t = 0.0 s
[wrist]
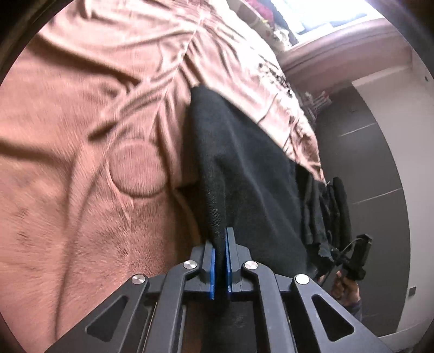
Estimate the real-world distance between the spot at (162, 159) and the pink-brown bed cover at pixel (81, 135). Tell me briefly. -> approx 3.1 inches
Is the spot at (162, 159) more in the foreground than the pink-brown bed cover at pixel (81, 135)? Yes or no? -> No.
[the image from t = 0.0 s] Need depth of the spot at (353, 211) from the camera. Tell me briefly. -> Roughly 46.9 inches.
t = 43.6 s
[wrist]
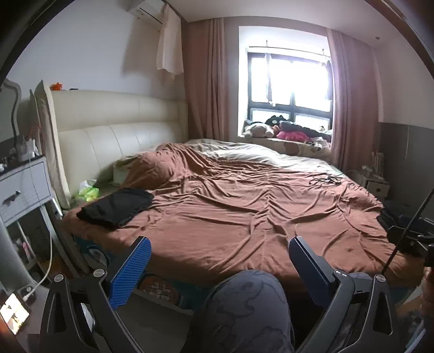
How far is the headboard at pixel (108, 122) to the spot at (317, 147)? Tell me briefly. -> Somewhere around 84.2 inches.
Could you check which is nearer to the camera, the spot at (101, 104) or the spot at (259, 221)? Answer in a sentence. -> The spot at (259, 221) is closer to the camera.
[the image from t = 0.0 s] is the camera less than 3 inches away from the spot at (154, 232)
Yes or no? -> No.
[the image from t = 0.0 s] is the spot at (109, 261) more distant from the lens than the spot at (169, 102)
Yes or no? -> No.
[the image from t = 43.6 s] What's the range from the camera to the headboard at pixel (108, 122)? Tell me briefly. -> About 36.6 inches.
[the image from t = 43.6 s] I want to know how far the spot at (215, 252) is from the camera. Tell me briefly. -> 17.4 inches from the camera.
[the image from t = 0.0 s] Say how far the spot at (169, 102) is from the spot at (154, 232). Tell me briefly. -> 5.7 inches
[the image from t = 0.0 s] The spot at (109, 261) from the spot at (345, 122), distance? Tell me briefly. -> Somewhere around 80.4 inches.
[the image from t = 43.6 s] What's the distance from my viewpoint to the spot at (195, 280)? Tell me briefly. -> Close to 15.4 inches.
